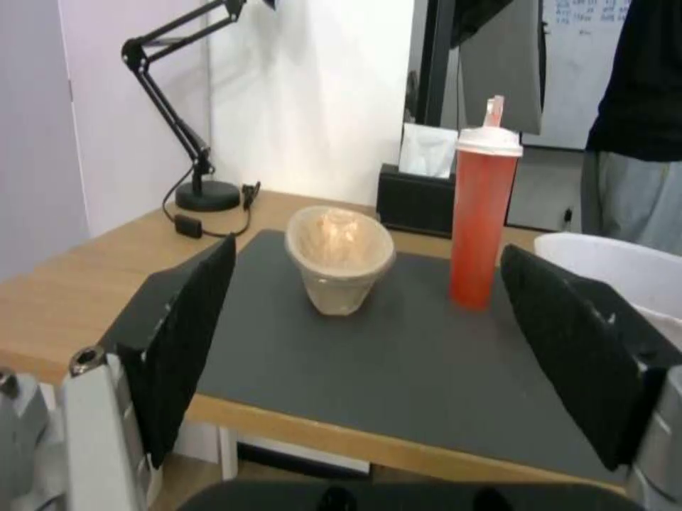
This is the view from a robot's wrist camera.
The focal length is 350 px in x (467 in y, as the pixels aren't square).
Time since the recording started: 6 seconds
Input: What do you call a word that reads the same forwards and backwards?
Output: A palindrome.
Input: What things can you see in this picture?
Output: There's a black desk lamp, a beige bowl, a red cup with a white lid, a white container, a dark mat on a wooden table, a black box with a white tissue, and part of a person.
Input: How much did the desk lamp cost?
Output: Can't tell from the photo.
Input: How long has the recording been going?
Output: The recording has been going for 6 seconds.
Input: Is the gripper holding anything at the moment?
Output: No, its black fingers are open and not holding anything.
Input: the depth at the spot at pixel (351, 58)?
Output: 86.0 cm.
